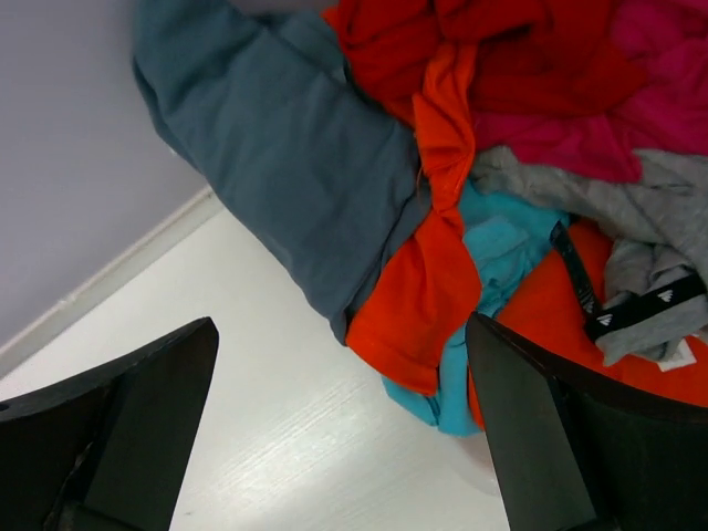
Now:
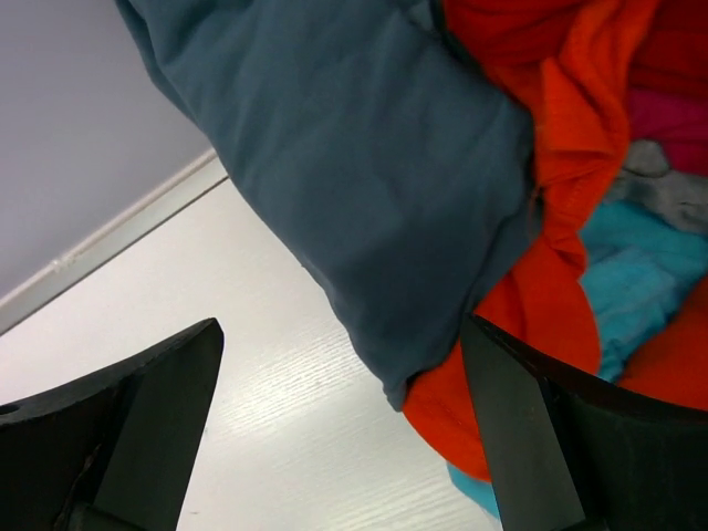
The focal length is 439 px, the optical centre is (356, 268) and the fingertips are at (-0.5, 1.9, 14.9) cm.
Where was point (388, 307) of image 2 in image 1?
[328, 263]
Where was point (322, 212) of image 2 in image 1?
[279, 204]
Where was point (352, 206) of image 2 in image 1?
[299, 198]
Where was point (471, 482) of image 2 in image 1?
[402, 392]
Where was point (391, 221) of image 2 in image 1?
[326, 206]
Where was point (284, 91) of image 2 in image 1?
[249, 127]
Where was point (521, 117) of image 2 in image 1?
[408, 134]
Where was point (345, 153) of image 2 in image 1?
[292, 163]
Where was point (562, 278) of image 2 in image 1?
[449, 237]
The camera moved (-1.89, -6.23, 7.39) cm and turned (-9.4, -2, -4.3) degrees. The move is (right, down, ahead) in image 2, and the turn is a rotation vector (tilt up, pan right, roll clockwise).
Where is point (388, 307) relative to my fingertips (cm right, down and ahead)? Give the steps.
In image 1: (328, 263)
Lens distortion: small
Without the rotation = (328, 263) rotated by (9.4, 2, 4.3) degrees = (346, 189)
Shift in y = 189 − 307 = -118 px
Pixels from centre = 189 − 268 = -79 px
Depth = (focal length × move down − pixels from centre × move ahead) / shift = (439 × (-6.23) − (-79) × 7.39) / (-118) = (-2734.97 − (-583.81)) / (-118) = -2151.16 / (-118) = 18.2 cm
Right of the camera = (x − centre x) × depth / focal length = (388 − 356) × 18.2 / 439 = 1.3 cm
Down from the camera = (y − centre y) × depth / focal length = (307 − 268) × 18.2 / 439 = 1.6 cm
Offset = (right, down, depth) − fingertips = (1.3, 1.6, 18.2) − (-0.5, 1.9, 14.9) = (1.8, -0.3, 3.3) cm
Between the fingers? no
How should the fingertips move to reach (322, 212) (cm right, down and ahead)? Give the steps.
In image 1: (279, 204)
Lens distortion: small
Without the rotation = (279, 204) rotated by (9.4, 2, 4.3) degrees = (300, 123)
Shift in y = 123 − 212 = -89 px
Pixels from centre = 123 − 268 = -145 px
Depth = (focal length × move down − pixels from centre × move ahead) / shift = (439 × (-6.23) − (-145) × 7.39) / (-89) = (-2734.97 − (-1071.55)) / (-89) = -1663.42 / (-89) = 18.7 cm
Right of the camera = (x − centre x) × depth / focal length = (322 − 356) × 18.7 / 439 = -1.4 cm
Down from the camera = (y − centre y) × depth / focal length = (212 − 268) × 18.7 / 439 = -2.4 cm
Offset = (right, down, depth) − fingertips = (-1.4, -2.4, 18.7) − (-0.5, 1.9, 14.9) = (-0.9, -4.3, 3.8) cm
Between the fingers? no
